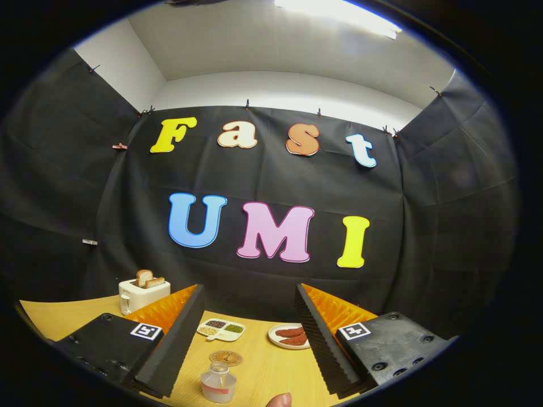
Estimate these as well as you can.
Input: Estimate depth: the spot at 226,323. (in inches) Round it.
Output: Approx. 22 inches.
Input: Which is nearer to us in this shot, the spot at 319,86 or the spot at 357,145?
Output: The spot at 357,145.
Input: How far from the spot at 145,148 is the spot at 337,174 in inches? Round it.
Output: Approx. 50 inches.
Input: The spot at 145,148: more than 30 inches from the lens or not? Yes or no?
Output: Yes.
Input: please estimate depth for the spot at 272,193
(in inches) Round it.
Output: Approx. 36 inches.
